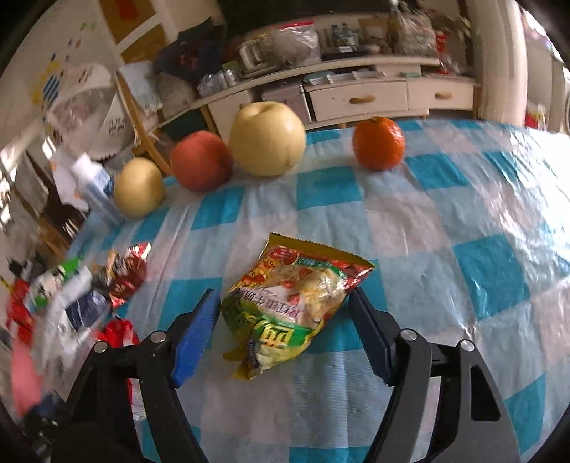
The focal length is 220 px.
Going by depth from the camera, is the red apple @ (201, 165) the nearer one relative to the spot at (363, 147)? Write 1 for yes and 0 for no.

0

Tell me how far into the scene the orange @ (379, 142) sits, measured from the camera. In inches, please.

6.7

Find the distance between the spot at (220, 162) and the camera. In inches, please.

9.4

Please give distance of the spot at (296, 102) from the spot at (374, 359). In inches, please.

46.4

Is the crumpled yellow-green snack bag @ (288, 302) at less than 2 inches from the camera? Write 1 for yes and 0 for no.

0

